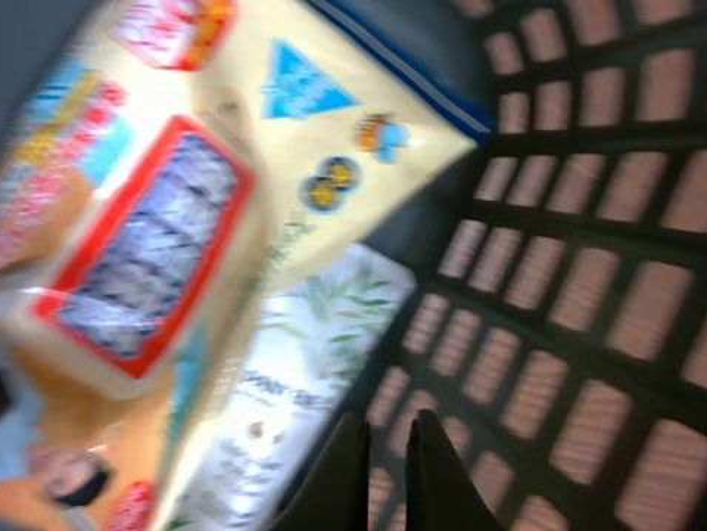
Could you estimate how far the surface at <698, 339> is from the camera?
11.0 centimetres.
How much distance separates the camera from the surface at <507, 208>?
19.0 centimetres.
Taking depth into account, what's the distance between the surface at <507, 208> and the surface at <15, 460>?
19.9 centimetres.
